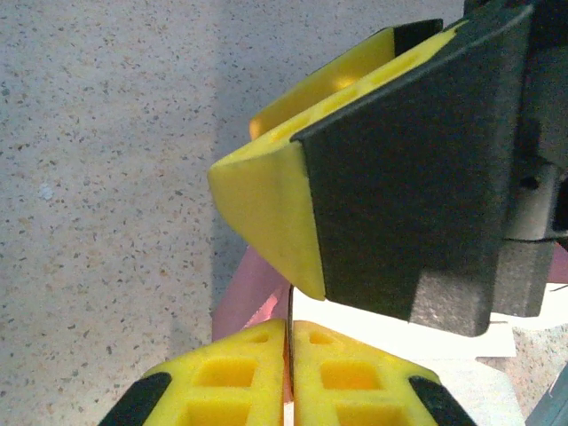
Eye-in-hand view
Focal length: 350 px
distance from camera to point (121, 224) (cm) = 20.1
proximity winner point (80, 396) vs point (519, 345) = point (80, 396)
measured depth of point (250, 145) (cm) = 8.0
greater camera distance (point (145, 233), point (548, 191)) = point (145, 233)
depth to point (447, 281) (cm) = 6.6
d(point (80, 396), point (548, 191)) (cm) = 20.1
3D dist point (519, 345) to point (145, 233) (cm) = 29.5
